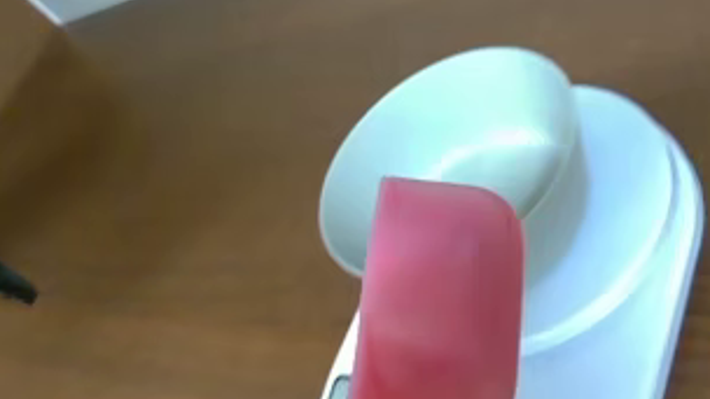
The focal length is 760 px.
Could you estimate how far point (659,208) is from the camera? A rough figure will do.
12 inches.
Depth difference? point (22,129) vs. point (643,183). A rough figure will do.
23 inches.
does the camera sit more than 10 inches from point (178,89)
Yes.
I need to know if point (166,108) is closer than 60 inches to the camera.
Yes.
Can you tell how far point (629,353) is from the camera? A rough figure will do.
11 inches.
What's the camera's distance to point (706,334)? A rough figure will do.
12 inches.
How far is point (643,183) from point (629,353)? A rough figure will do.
3 inches.
